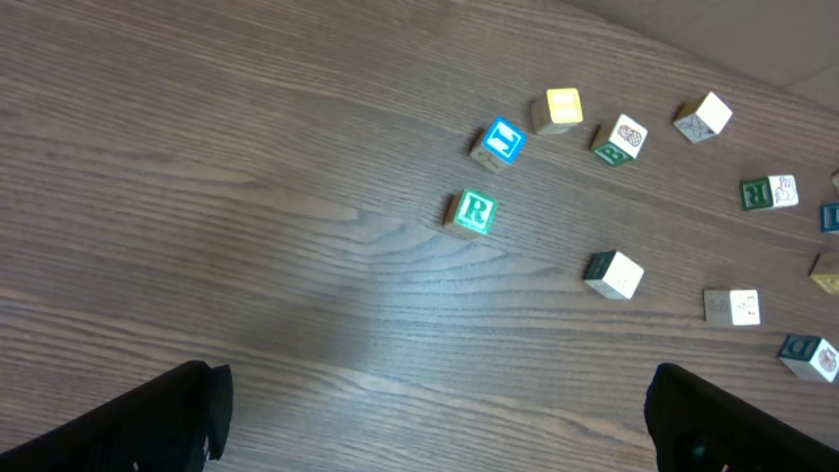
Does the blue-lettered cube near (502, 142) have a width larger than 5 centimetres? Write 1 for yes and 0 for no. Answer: 0
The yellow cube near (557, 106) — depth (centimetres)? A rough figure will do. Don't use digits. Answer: thirty-six centimetres
